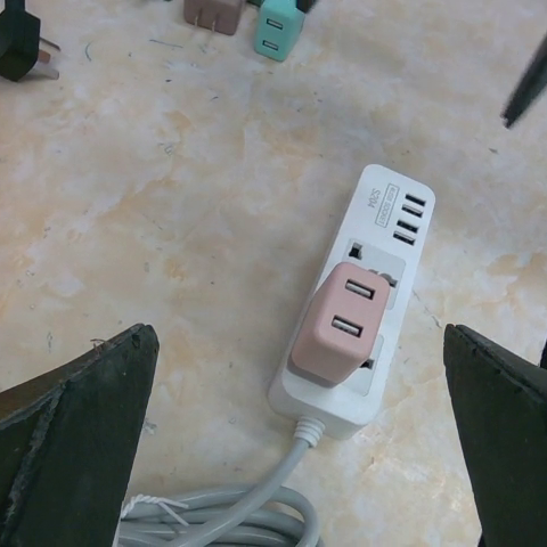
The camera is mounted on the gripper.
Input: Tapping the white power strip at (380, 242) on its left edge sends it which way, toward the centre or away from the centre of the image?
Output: Away from the centre
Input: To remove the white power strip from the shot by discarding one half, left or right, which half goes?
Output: Right
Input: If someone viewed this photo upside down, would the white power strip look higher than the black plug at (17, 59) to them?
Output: Yes
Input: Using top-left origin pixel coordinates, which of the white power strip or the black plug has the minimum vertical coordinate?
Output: The black plug
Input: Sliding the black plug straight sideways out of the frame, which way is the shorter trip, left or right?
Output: Left
